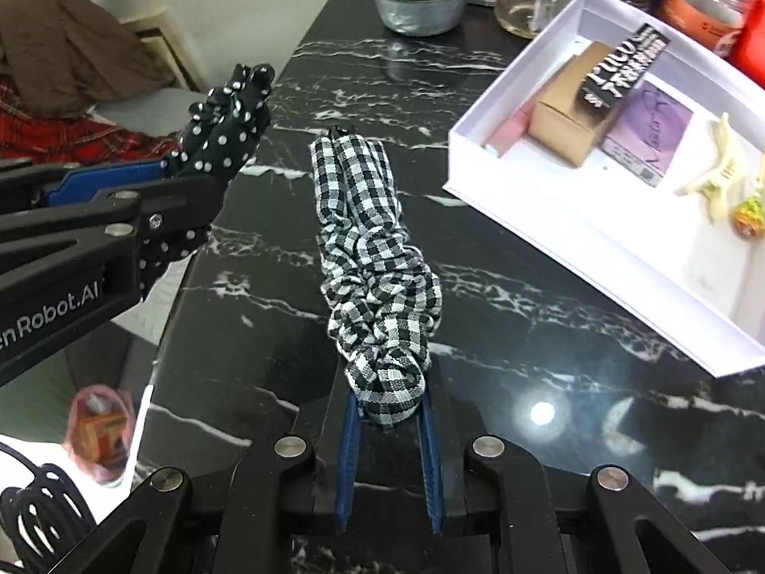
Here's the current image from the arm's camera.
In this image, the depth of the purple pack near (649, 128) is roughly 0.243 meters.
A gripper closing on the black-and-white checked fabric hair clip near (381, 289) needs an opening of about 0.030 meters.
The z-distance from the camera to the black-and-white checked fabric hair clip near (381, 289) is 0.111 meters.
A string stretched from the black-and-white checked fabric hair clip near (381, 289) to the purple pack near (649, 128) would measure 0.254 meters.
